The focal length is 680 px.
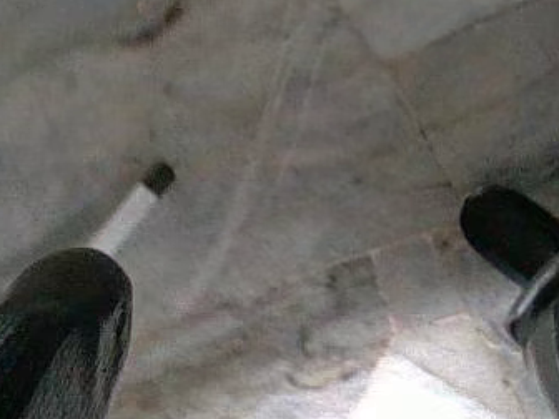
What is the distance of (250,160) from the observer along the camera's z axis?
69.1 centimetres

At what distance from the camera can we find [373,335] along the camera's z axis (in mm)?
676

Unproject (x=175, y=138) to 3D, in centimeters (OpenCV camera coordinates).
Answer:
(-10.7, -7.2, 71.1)

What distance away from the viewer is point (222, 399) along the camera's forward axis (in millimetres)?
737

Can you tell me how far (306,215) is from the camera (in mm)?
681

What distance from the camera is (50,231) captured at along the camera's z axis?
0.77m

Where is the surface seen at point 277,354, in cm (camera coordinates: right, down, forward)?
(-0.2, 15.5, 70.9)

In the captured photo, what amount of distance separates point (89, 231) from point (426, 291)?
0.37m

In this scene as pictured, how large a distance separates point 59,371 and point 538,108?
0.61 meters

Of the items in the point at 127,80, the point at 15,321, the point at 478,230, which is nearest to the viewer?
the point at 15,321

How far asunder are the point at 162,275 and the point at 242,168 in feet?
0.49

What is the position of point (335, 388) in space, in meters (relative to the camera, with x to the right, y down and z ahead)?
(0.058, 0.187, 0.695)

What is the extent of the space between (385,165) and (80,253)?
1.887ft

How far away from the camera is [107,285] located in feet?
0.30

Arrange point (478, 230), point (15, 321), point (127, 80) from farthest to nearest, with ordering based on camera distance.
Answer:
point (127, 80) > point (478, 230) > point (15, 321)

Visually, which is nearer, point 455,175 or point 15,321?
point 15,321

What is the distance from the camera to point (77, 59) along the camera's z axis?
72.9 centimetres

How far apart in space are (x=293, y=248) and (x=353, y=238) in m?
0.06

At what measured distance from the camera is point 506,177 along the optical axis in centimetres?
62.6

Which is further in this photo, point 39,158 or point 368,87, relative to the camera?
point 39,158

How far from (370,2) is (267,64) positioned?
11.4 cm

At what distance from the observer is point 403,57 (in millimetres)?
639

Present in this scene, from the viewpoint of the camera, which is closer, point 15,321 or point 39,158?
point 15,321
